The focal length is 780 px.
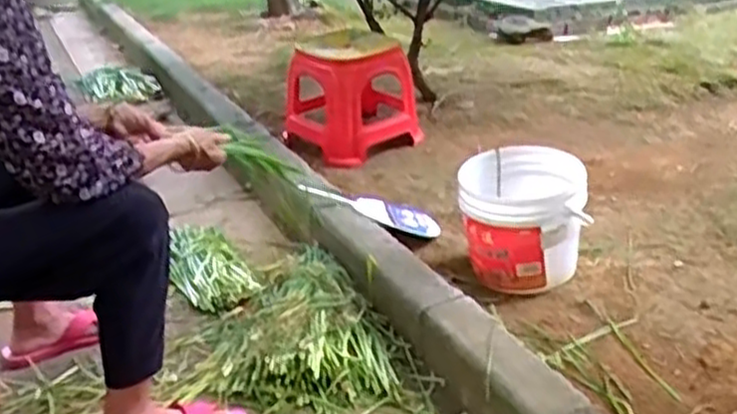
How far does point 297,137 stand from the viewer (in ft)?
6.641

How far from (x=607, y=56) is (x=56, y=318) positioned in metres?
2.100

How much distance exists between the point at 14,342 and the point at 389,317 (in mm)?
657

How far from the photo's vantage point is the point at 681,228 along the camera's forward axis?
5.375 ft

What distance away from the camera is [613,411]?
3.783ft

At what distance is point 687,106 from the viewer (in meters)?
2.357

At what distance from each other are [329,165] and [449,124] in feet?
1.400

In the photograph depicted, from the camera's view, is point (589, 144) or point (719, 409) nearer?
point (719, 409)

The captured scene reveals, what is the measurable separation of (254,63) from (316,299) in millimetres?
1425

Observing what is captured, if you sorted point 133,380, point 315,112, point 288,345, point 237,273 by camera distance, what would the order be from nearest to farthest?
point 133,380 → point 288,345 → point 237,273 → point 315,112

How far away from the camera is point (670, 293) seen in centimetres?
140.8

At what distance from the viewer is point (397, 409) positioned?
49.11 inches

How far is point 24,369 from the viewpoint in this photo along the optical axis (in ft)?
4.433

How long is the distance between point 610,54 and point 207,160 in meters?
2.050

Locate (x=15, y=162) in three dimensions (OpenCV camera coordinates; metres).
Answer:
(-0.391, -0.049, 0.867)

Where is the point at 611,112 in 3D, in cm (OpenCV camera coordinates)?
(71.3, -27.7, 230.6)

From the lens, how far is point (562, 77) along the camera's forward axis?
2540 millimetres

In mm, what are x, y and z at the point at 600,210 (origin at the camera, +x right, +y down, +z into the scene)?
(517, 8, 1751)

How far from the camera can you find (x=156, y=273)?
101.6 centimetres

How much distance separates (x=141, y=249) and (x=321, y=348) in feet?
1.371

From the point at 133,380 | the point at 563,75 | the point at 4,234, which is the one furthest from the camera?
the point at 563,75

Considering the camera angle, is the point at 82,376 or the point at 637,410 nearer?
the point at 637,410

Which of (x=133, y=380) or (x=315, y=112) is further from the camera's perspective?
(x=315, y=112)
